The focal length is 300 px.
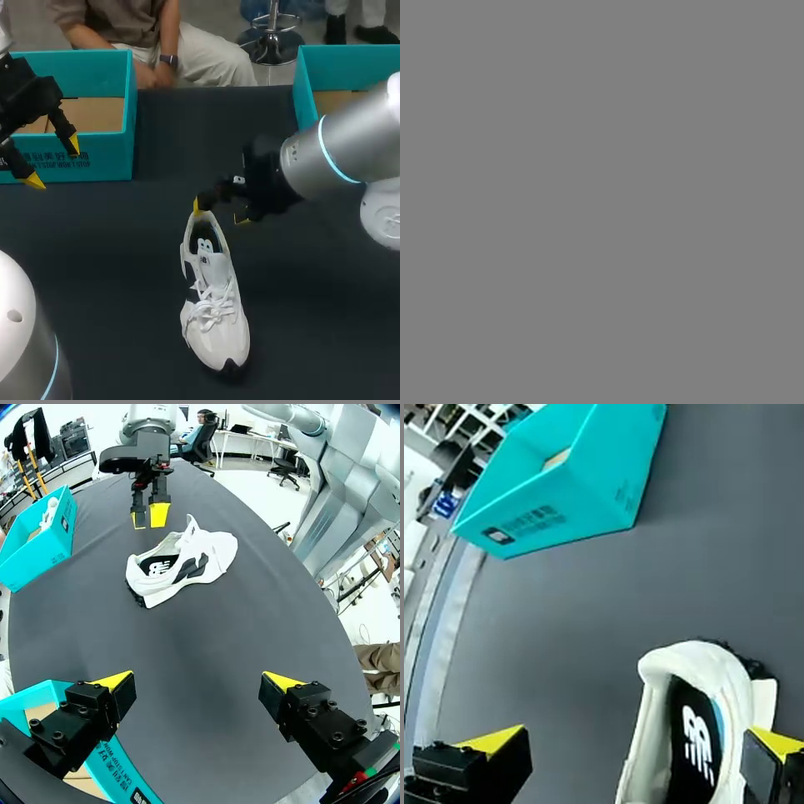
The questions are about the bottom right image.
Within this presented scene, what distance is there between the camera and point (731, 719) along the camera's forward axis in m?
0.151

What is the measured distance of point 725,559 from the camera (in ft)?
0.944

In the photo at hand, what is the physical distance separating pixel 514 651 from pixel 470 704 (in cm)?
17.4

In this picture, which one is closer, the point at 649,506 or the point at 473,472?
the point at 649,506

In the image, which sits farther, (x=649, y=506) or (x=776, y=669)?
(x=649, y=506)

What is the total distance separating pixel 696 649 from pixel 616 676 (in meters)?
0.169

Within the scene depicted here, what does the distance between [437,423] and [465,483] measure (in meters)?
1.762

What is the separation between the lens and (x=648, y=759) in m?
0.181

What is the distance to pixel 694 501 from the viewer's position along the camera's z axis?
1.130 feet

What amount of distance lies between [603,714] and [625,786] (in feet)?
0.494

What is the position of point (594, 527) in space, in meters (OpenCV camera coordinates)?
(-0.014, -0.110, 0.416)

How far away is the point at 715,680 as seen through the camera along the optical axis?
15.6 centimetres

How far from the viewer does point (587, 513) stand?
1.268 ft

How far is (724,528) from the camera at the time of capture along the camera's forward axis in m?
0.302

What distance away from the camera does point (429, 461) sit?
11.961ft

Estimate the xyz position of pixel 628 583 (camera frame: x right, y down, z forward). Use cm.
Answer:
(3.0, -2.5, 36.3)

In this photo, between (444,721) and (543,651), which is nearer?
(543,651)

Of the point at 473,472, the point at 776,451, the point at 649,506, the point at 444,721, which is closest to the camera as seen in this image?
the point at 776,451

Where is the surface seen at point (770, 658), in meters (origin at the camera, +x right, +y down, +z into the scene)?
(0.143, 0.046, 0.223)

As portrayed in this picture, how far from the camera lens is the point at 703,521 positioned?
32.4cm

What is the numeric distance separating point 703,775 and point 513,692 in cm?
34.5

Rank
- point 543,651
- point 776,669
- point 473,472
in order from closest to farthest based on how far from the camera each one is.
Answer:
1. point 776,669
2. point 543,651
3. point 473,472

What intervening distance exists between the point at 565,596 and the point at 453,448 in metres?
4.593
